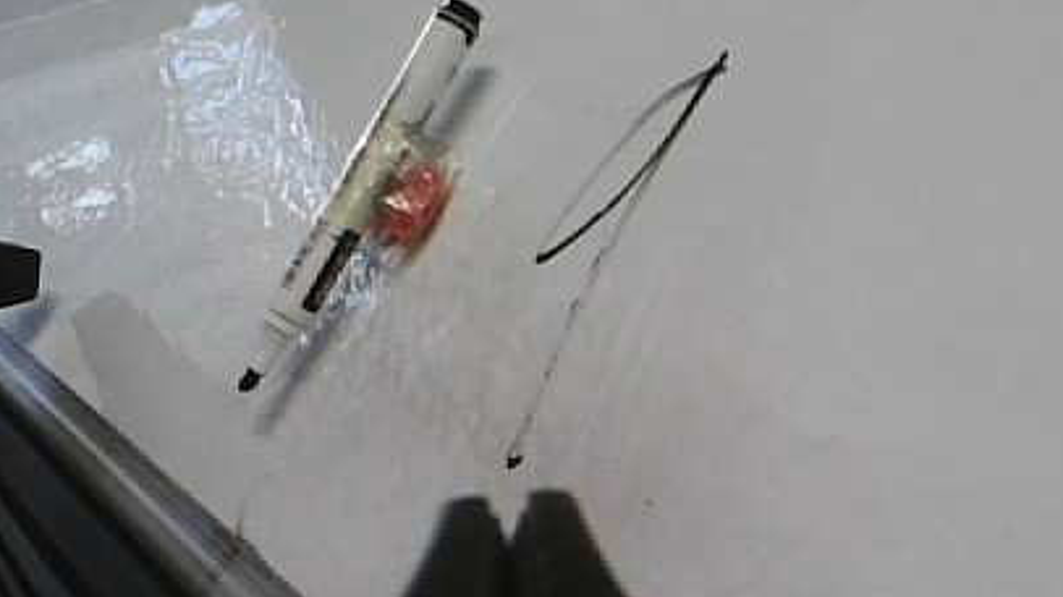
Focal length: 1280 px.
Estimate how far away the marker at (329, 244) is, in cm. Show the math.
Real span ~ 14.7 cm
Edge pixels: (247, 391), (466, 3)
Span in pixels = sqrt((466 - 247)**2 + (391 - 3)**2) = 446 px
Depth = focal length * real span / span in pixels = 1280 * 14.7 / 446 = 42.2 cm
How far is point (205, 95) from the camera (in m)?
0.56
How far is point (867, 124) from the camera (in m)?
0.30
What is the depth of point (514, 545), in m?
0.10
